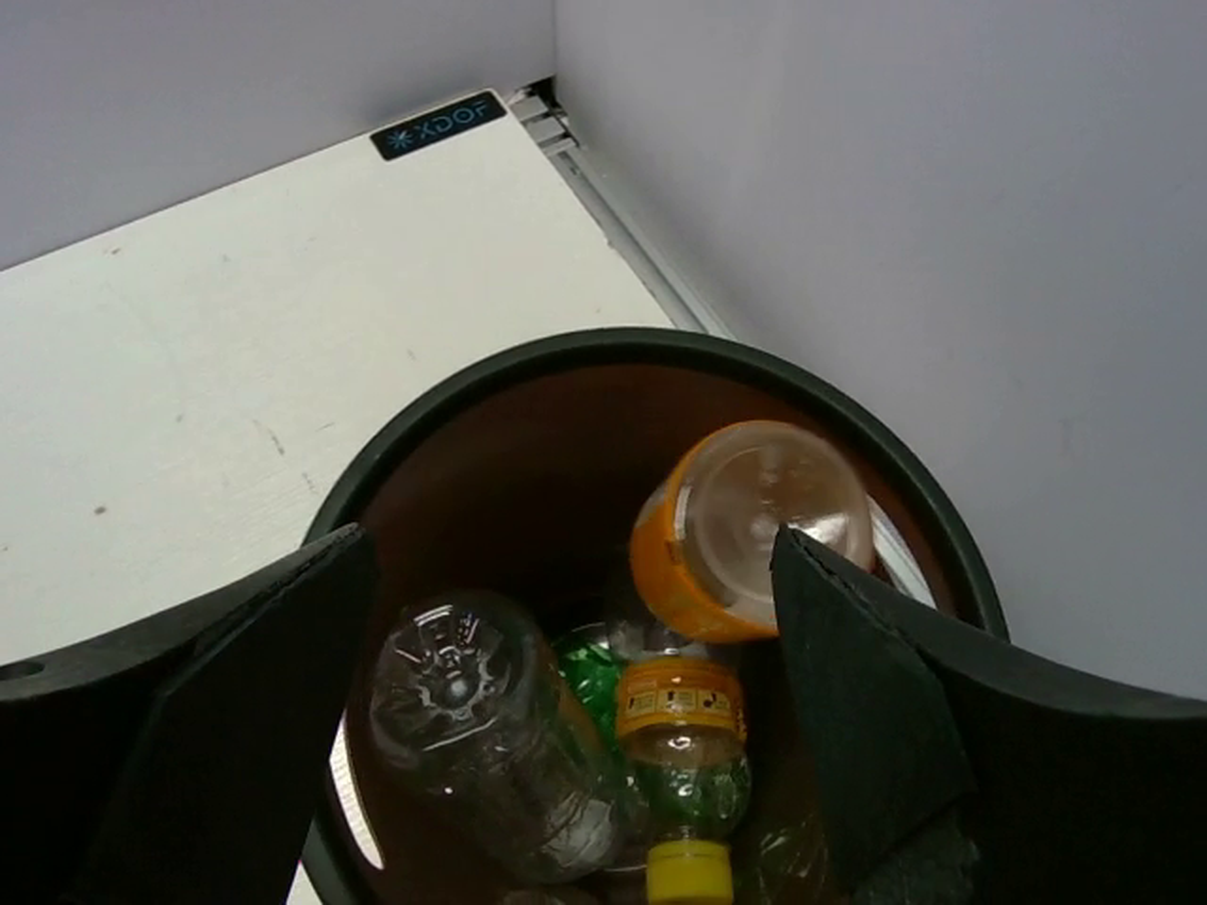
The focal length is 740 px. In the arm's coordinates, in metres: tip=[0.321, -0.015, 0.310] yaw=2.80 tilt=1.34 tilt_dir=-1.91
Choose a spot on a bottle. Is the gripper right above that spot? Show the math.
Bottle: at (476, 717)
Where the gripper would land: (588, 721)
Offset right in the picture ≈ -0.030 m
Offset up in the picture ≈ -0.023 m
Picture right, in the arm's axes = (cos(yaw), sin(yaw)) = (cos(2.80), sin(2.80)) = (-0.942, 0.335)
Picture up, in the arm's axes = (-sin(yaw), cos(yaw)) = (-0.335, -0.942)
Move = offset right × picture right + offset up × picture up = -0.030 × (-0.942, 0.335) + (-0.023) × (-0.335, -0.942) = (0.036, 0.012) m
Goal = tip + move = (0.321, -0.015) + (0.036, 0.012) = (0.357, -0.003) m
Distance to move = √(0.036² + 0.012²) = 0.038 m
Lined up (within 0.02 m)? 0.038 ≥ 0.02, so no
